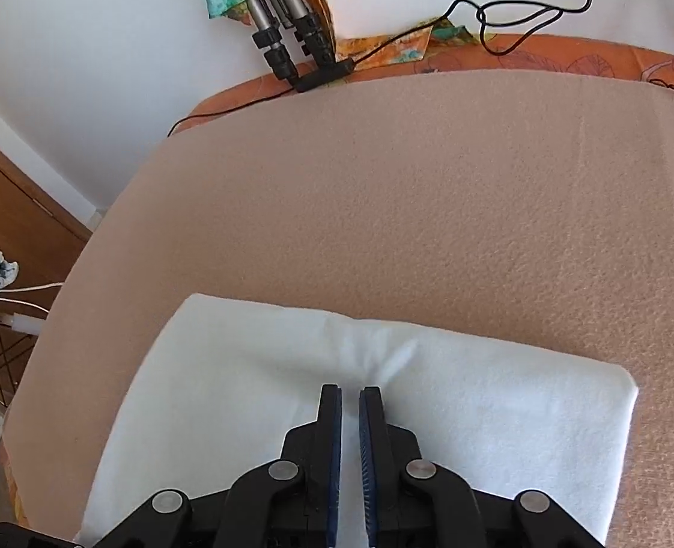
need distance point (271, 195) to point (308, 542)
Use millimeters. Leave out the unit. 226
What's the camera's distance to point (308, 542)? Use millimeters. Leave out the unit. 61
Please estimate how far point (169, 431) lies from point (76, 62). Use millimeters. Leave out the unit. 804
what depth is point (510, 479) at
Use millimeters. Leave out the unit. 89
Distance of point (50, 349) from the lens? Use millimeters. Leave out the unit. 326
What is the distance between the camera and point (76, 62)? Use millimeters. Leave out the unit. 540
